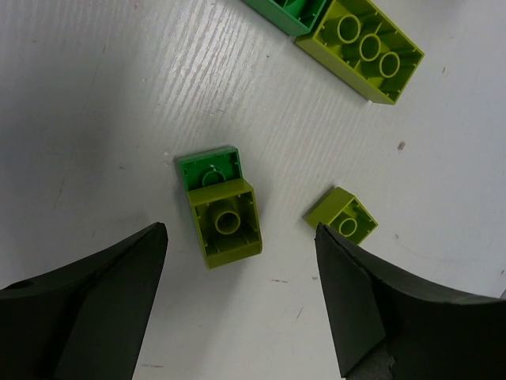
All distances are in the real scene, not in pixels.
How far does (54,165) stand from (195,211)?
74 millimetres

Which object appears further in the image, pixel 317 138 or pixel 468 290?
pixel 468 290

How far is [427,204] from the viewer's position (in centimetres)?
24.2

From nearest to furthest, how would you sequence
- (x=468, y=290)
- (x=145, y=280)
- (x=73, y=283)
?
(x=73, y=283), (x=145, y=280), (x=468, y=290)

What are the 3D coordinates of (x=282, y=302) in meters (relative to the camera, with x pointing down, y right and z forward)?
(0.080, 0.021, 0.230)

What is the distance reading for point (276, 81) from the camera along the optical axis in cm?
17.2

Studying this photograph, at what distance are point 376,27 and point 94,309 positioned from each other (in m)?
0.176

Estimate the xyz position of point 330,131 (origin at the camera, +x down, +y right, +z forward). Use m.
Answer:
(-0.040, 0.048, 0.193)

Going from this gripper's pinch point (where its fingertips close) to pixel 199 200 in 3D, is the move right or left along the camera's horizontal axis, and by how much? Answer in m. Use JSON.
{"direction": "left", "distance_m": 0.020}

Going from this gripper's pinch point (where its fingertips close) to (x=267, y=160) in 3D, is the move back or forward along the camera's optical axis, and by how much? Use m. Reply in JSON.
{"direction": "forward", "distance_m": 0.037}

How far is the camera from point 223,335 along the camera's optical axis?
0.731ft

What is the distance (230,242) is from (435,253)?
0.652 ft

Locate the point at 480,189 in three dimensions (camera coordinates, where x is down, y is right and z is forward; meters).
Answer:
(-0.004, 0.189, 0.255)

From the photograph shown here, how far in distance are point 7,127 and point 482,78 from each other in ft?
0.951

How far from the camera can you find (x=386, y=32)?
0.533 ft

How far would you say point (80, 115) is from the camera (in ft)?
0.485

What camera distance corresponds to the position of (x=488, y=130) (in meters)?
0.235

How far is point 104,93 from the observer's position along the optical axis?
0.148 metres

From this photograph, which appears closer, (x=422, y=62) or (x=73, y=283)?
(x=73, y=283)

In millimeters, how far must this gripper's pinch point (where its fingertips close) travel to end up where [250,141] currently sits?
56

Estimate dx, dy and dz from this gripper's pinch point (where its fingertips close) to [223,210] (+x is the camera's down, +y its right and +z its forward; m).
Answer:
(-0.009, -0.009, 0.006)

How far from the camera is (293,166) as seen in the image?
0.635 feet

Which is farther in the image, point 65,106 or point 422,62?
point 422,62

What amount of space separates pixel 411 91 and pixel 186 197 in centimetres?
16.1

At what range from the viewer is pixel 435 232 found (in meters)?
0.256

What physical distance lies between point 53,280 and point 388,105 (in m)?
0.201

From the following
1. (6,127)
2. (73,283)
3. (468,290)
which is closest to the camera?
(73,283)
